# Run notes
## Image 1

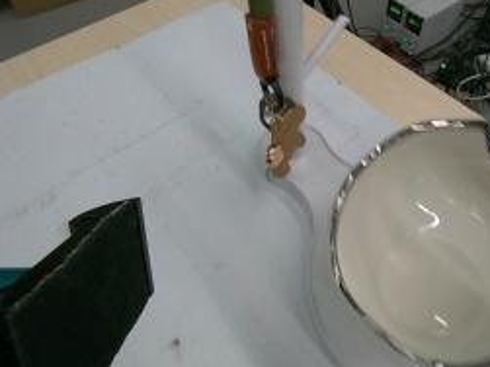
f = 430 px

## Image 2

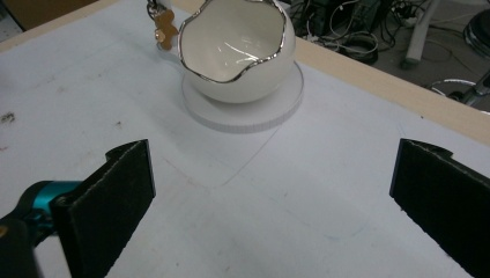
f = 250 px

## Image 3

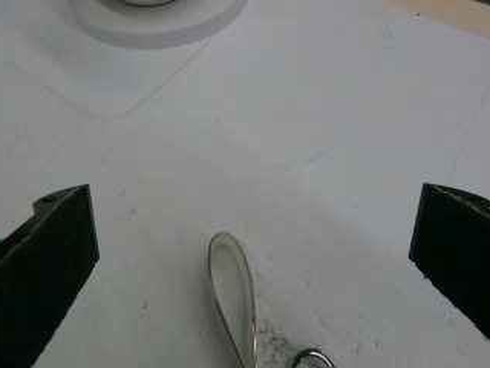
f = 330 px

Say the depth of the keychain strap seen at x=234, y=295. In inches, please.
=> Approx. 7.0 inches.
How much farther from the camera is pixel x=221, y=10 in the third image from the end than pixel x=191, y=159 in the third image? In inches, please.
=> 10.6 inches.
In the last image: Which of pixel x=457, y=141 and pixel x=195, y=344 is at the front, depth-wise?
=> Pixel x=195, y=344.
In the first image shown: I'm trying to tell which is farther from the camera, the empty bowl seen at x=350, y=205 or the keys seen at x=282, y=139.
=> The keys.
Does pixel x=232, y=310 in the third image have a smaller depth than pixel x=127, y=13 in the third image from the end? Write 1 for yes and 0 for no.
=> 1
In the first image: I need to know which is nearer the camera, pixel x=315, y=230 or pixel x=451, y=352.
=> Pixel x=451, y=352.
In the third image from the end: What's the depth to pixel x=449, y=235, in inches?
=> Approx. 10.0 inches.
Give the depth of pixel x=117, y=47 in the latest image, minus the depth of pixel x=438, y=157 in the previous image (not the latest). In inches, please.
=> 7.7 inches.
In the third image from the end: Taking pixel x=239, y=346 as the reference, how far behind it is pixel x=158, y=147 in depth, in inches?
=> Approx. 4.3 inches.
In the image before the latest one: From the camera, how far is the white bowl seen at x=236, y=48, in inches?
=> Approx. 13.3 inches.
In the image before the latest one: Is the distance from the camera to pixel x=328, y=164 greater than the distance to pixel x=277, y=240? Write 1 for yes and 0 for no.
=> 1
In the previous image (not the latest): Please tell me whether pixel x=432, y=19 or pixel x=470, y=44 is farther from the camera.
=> Pixel x=432, y=19.
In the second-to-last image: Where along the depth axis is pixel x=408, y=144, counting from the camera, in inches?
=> Approx. 3.3 inches.
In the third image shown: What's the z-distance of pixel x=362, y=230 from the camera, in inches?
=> Approx. 7.8 inches.
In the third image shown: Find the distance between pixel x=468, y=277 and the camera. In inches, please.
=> Approx. 3.1 inches.
